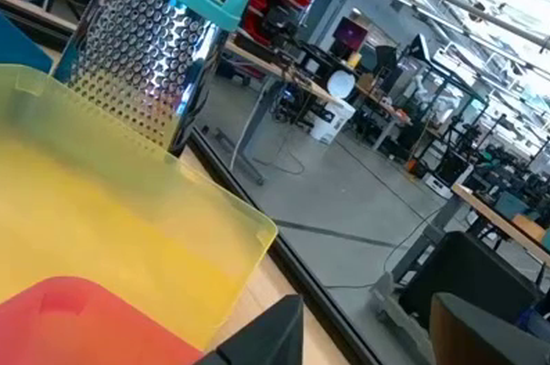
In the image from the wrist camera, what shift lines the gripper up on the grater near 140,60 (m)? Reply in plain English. Slide 0.178 meters left and 0.063 meters up.
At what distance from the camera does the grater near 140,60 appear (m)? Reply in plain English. Looks like 0.411 meters.
